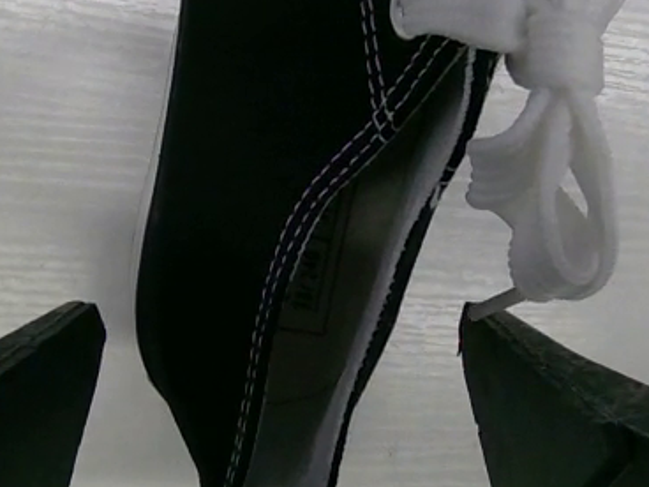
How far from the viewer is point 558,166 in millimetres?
95

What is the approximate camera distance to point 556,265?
0.095 m

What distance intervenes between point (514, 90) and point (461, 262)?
4.8cm

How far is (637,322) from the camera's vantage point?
0.666 feet

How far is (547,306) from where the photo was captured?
0.198 meters

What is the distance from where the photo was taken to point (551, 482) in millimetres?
100

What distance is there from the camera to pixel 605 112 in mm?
186

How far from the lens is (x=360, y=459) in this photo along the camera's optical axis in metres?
0.203

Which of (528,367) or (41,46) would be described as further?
(41,46)

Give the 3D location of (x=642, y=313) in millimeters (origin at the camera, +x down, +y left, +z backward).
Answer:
(20, -93, -202)

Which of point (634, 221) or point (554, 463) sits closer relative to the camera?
point (554, 463)

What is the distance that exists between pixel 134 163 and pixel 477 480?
0.449 ft

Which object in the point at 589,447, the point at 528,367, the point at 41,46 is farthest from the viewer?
the point at 41,46

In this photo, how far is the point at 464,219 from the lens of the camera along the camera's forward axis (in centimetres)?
18.9

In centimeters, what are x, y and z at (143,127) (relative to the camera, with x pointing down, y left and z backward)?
(-2.9, 4.6, -17.2)

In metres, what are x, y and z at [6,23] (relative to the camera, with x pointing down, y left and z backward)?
(-0.053, 0.076, -0.162)

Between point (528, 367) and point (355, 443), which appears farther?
point (355, 443)

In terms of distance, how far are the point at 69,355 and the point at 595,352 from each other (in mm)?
148

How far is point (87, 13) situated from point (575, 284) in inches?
5.10

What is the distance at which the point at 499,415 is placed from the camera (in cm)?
12.5

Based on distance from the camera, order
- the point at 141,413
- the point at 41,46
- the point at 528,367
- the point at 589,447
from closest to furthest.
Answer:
the point at 589,447 < the point at 528,367 < the point at 41,46 < the point at 141,413

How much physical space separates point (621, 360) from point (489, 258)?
54mm

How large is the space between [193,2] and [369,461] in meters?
0.136
